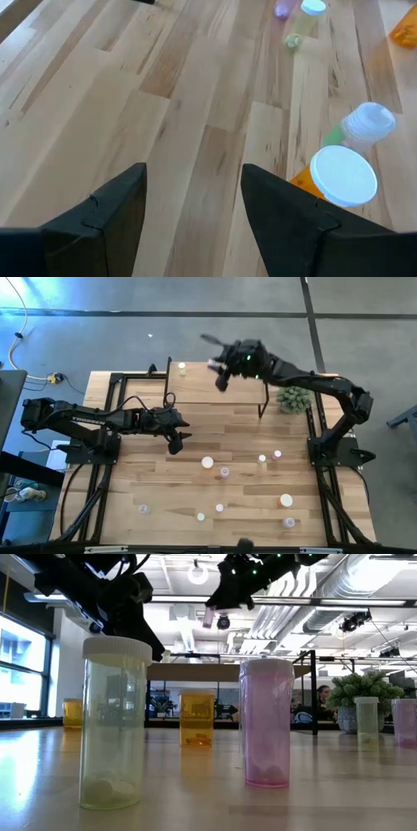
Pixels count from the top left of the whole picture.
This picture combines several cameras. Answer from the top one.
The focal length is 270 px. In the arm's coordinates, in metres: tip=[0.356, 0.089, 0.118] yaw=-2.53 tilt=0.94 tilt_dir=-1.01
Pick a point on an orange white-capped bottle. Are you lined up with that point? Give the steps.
Orange white-capped bottle: pixel (339, 180)
Where the gripper would land if lowered straight down: (176, 243)
Error right in the picture ≈ 0.110 m
Error up in the picture ≈ 0.029 m
Picture right, in the arm's axes = (cos(yaw), sin(yaw)) = (cos(-2.53), sin(-2.53)) = (-0.819, -0.574)
Picture up, in the arm's axes = (-sin(yaw), cos(yaw)) = (0.574, -0.819)
Move = error right × picture right + error up × picture up = 0.110 × (-0.819, -0.574) + 0.029 × (0.574, -0.819) = (-0.073, -0.087) m
Target = tip + move = (0.356, 0.089) + (-0.073, -0.087) = (0.283, 0.002) m
Length of the move = √((-0.073)² + (-0.087)²) = 0.114 m
Lined up (within 0.02 m)? 0.114 ≥ 0.02, so no
